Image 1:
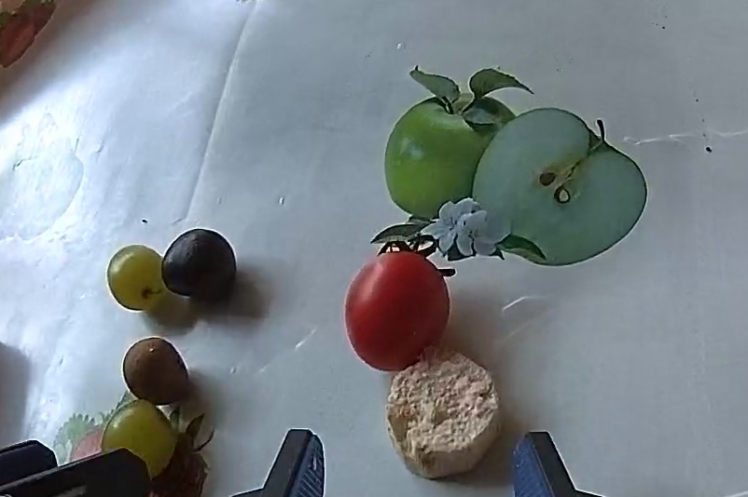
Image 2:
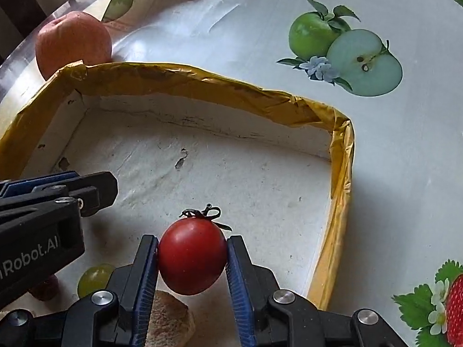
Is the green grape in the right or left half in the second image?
left

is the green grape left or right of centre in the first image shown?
left

